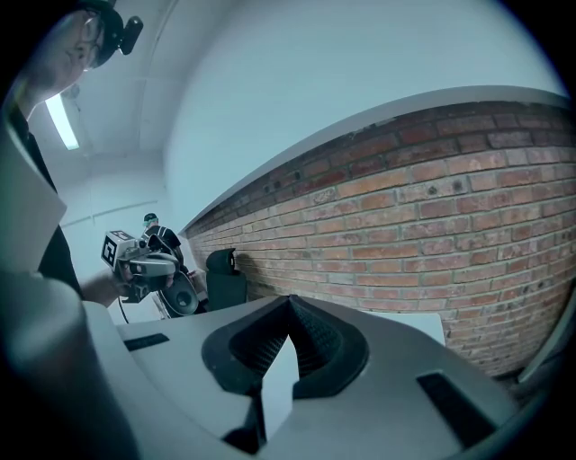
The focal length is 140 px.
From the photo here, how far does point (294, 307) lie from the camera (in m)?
0.089

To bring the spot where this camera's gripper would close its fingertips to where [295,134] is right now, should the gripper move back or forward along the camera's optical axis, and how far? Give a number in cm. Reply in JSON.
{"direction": "forward", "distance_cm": 25.0}

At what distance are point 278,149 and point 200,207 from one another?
850 mm

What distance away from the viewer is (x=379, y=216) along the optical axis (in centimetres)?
40.2

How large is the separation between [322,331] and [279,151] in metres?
0.464

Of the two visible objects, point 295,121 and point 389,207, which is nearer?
point 295,121

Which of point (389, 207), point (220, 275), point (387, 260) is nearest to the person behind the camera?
point (389, 207)

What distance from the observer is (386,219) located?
1.280ft

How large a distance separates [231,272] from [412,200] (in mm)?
950

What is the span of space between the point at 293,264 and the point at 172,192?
2.154 metres

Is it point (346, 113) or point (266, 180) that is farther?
point (266, 180)

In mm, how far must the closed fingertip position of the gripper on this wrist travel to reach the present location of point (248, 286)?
1090

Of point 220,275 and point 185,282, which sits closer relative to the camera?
point 220,275

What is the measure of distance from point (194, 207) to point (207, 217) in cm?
24.0

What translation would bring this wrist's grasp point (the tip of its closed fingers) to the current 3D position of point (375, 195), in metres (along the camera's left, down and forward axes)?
(-0.289, -0.164, 0.287)

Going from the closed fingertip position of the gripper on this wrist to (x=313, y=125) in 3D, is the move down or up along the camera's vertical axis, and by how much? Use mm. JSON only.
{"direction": "up", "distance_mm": 339}

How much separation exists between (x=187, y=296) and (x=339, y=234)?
1.609 metres

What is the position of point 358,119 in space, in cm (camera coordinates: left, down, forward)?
(-17.8, -28.5, 27.0)

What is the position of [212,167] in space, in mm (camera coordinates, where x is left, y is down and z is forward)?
(444, -360, 691)

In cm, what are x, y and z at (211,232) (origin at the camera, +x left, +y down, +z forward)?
(80.1, 3.0, 128.2)

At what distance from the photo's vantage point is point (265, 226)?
74.5 cm

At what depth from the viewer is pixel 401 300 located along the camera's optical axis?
1.301 ft

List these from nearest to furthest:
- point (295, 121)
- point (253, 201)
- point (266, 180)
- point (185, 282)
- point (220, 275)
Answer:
point (295, 121), point (266, 180), point (253, 201), point (220, 275), point (185, 282)

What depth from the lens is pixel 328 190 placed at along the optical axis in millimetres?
486

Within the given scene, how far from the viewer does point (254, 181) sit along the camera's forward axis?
0.713m

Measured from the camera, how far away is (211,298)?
2.974ft

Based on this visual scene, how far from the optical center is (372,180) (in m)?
0.388
